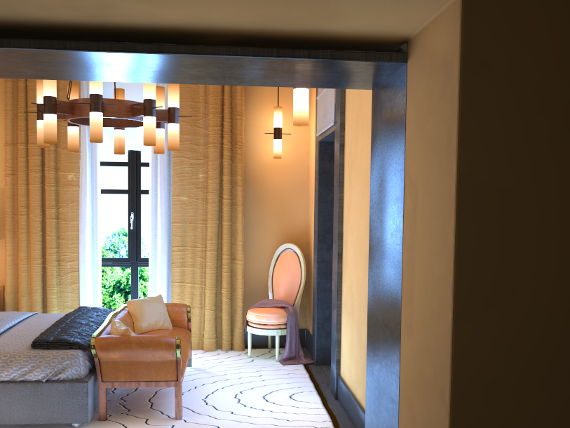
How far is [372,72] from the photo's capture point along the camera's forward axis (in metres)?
2.69

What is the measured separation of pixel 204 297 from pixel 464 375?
4781 millimetres

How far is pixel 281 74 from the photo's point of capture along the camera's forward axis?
274cm

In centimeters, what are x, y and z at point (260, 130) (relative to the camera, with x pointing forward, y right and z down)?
(670, -26, -89)

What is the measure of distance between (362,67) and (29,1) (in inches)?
50.3

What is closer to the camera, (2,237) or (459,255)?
(459,255)

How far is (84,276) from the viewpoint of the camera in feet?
20.9

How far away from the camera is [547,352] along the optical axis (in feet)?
6.57

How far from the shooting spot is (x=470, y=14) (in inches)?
77.2

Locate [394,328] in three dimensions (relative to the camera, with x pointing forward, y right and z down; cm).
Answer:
(261, 46, 48)

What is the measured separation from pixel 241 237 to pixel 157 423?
101 inches

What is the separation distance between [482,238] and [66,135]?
529 centimetres

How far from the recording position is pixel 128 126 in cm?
496

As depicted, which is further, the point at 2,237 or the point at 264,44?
the point at 2,237

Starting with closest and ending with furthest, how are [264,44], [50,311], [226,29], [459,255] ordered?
[459,255] → [226,29] → [264,44] → [50,311]

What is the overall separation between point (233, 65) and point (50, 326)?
300cm

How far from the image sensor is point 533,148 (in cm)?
199

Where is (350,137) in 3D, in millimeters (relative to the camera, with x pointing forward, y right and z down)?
(4655, 490, -564)

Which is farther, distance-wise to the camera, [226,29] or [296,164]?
[296,164]

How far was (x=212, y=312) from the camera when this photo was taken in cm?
644

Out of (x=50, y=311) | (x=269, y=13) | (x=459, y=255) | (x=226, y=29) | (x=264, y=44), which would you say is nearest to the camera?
(x=459, y=255)

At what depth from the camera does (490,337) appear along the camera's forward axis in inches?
78.0

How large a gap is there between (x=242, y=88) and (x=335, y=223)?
2.18 m
